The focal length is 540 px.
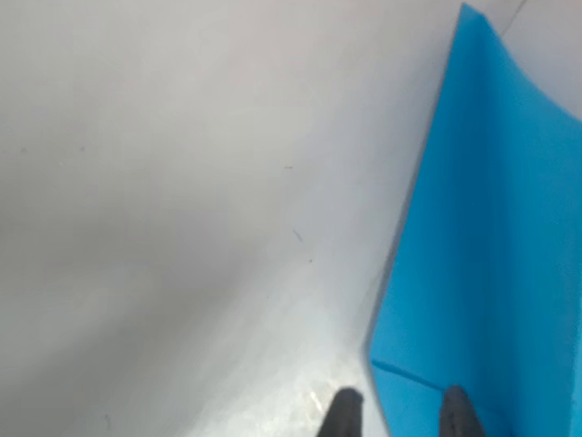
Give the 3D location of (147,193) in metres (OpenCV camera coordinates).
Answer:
(-0.029, -0.006, 0.122)

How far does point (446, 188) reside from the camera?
0.493ft

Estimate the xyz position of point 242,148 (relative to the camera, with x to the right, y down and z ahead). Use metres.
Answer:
(-0.010, -0.016, 0.128)

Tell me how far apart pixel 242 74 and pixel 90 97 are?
0.031 meters

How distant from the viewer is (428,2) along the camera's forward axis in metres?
0.143

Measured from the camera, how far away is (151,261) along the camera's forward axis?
0.407 ft

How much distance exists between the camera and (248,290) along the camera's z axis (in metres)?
0.133

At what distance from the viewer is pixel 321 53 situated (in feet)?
0.436

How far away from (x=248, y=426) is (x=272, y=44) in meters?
0.082

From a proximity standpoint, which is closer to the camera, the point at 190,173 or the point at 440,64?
the point at 190,173

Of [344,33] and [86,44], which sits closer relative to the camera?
[86,44]

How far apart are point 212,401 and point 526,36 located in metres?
0.131

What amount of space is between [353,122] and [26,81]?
7.0cm

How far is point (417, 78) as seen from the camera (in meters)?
0.144

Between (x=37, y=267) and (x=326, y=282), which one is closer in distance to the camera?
(x=37, y=267)

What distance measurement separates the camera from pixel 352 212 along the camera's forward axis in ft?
0.462

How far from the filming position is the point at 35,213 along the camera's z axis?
0.378ft

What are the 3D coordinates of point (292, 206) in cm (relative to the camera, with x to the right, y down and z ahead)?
(0.1, -0.3, 13.4)

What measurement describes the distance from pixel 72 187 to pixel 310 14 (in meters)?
0.063

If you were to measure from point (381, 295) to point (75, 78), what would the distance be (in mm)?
86

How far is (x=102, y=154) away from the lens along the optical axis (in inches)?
4.65
